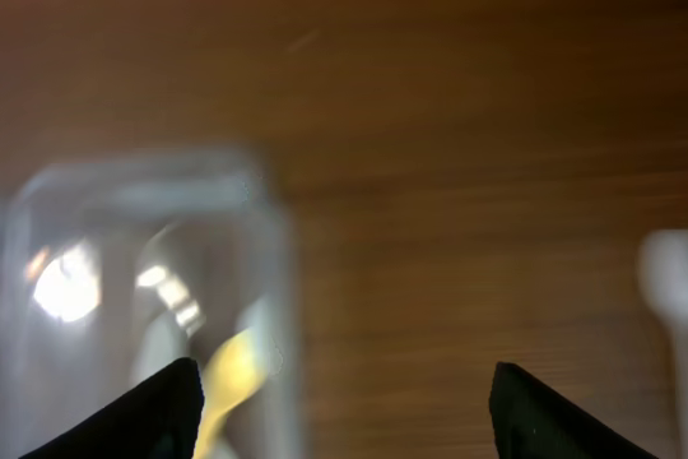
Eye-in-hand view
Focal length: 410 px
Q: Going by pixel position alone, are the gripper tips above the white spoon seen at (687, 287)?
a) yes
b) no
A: b
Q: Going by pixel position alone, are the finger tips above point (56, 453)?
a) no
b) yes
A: b
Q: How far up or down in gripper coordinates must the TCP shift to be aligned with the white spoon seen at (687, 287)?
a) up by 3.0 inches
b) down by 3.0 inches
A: b
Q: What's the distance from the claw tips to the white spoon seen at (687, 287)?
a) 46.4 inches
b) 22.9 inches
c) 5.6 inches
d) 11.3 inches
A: d
